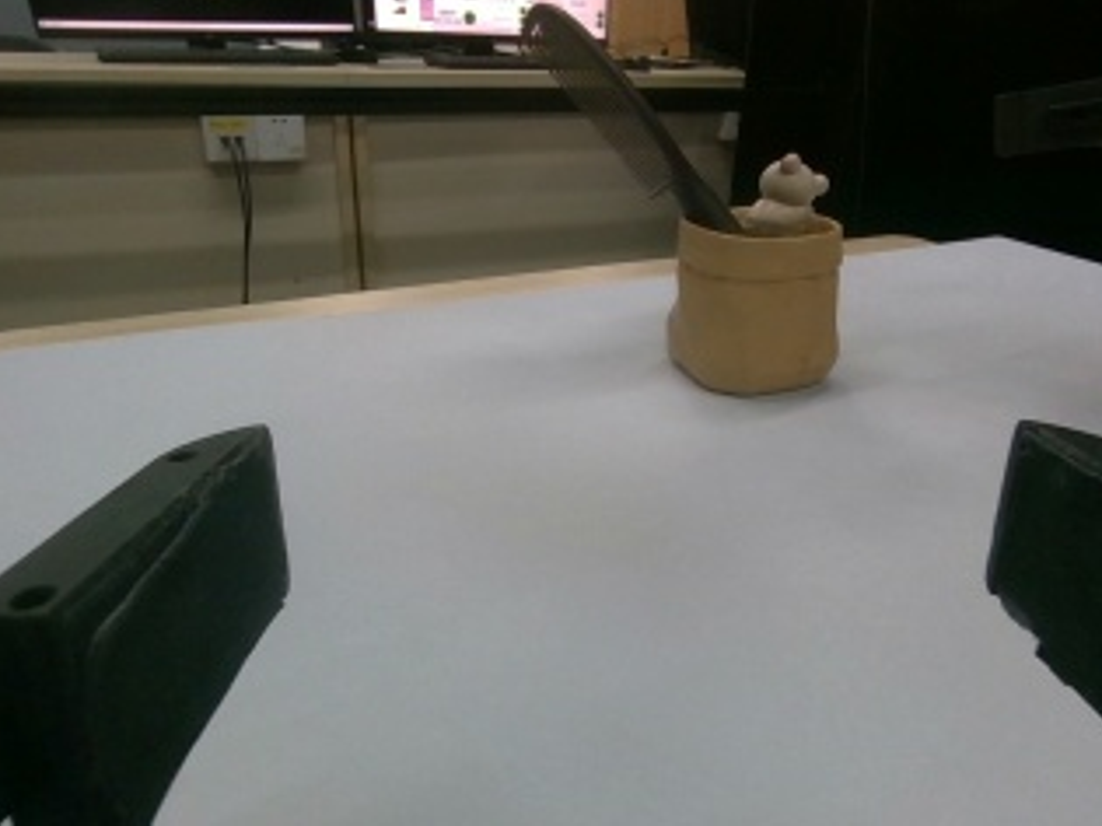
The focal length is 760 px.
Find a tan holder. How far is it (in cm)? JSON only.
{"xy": [753, 320], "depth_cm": 35.2}
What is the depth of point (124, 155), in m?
1.270
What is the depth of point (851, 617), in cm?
23.4
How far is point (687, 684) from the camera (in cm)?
20.8
